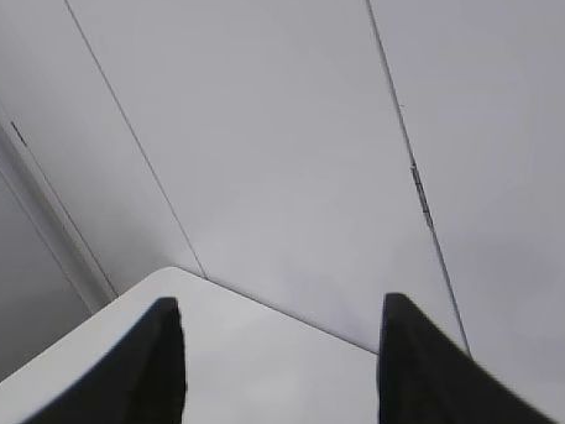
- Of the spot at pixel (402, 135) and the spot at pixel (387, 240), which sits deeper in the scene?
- Given the spot at pixel (402, 135) and the spot at pixel (387, 240), the farther one from the lens is the spot at pixel (387, 240).
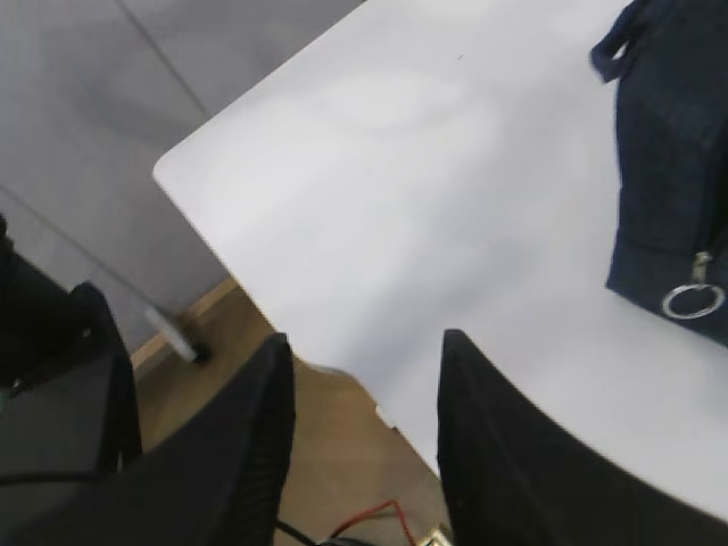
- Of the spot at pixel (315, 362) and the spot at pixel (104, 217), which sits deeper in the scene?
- Given the spot at pixel (315, 362) and the spot at pixel (104, 217), the farther one from the lens is the spot at pixel (104, 217).
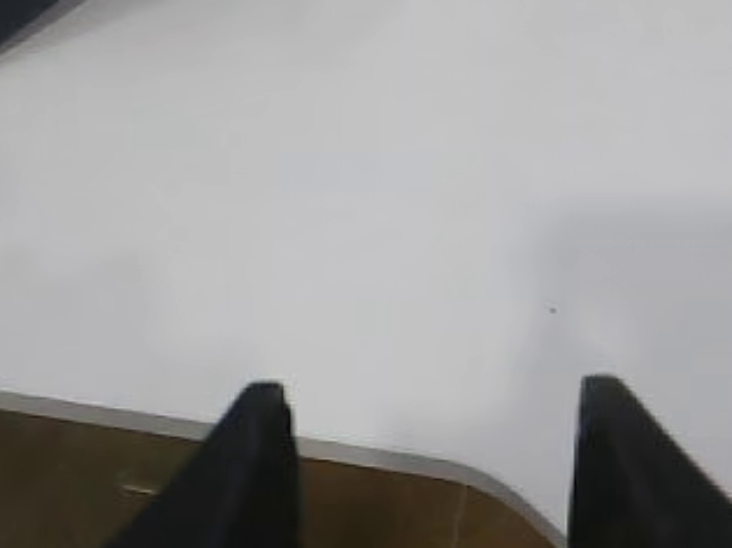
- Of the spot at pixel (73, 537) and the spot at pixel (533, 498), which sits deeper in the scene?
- Given the spot at pixel (73, 537) and the spot at pixel (533, 498), the farther one from the lens is the spot at pixel (73, 537).
